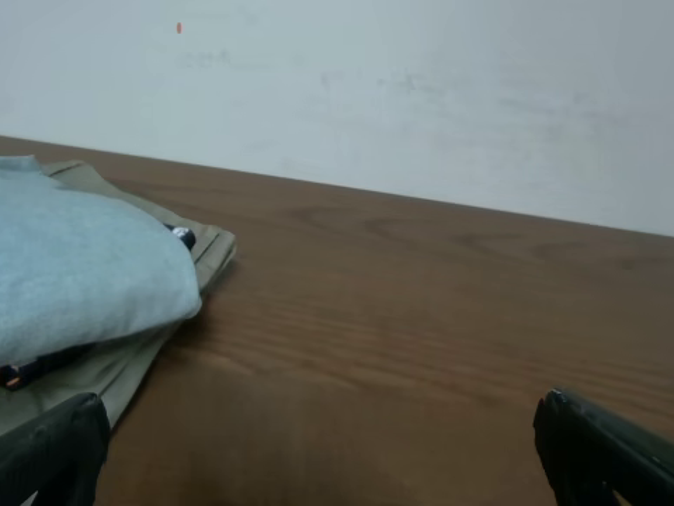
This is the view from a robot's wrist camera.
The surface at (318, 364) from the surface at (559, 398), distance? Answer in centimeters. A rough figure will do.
26
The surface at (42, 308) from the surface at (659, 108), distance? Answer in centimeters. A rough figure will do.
65
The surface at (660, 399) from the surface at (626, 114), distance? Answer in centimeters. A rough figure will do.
35
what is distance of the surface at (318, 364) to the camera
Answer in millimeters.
337
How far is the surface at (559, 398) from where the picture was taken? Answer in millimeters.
90
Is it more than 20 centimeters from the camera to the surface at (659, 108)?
Yes
